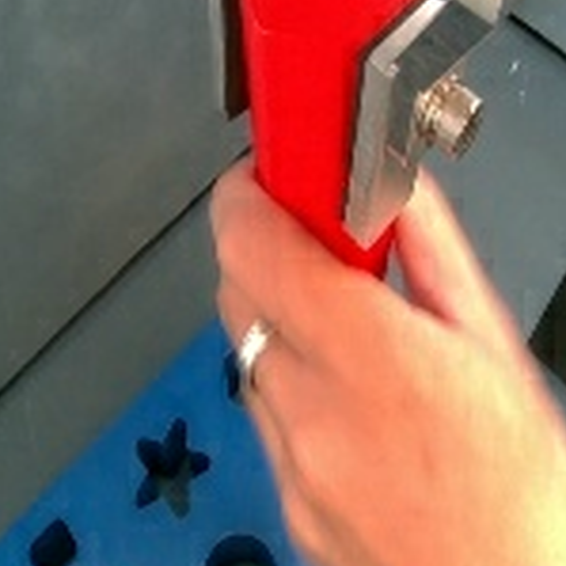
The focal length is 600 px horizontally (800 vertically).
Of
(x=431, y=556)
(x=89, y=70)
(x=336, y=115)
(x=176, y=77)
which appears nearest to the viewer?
(x=336, y=115)

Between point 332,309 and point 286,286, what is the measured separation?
13 millimetres

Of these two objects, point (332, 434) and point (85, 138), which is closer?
point (332, 434)

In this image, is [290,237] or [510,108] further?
[510,108]

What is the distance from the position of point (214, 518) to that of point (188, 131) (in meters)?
0.243

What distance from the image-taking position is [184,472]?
38.3 cm

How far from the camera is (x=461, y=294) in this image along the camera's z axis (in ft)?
0.561

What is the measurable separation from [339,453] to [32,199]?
33.1 centimetres

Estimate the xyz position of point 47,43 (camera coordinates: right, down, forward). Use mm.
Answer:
(-167, -127, 412)

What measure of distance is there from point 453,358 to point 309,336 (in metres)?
0.038

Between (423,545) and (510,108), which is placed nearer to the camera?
(423,545)

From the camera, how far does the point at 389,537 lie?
0.155 meters

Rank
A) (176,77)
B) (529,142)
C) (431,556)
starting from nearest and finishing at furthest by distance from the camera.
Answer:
1. (431,556)
2. (176,77)
3. (529,142)

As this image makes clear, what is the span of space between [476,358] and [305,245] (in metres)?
0.050

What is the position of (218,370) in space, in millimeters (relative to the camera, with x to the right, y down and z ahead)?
(-41, 41, 375)

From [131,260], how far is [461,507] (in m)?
0.354

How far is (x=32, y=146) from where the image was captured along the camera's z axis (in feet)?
1.354

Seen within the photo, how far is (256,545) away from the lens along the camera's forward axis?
0.342 m

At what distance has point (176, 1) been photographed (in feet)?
1.527

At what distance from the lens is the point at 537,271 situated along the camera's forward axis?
1.546 feet

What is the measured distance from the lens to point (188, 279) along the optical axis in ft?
1.515

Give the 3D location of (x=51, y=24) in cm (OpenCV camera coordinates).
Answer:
(-16.4, -13.7, 41.3)

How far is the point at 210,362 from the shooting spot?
0.378 m
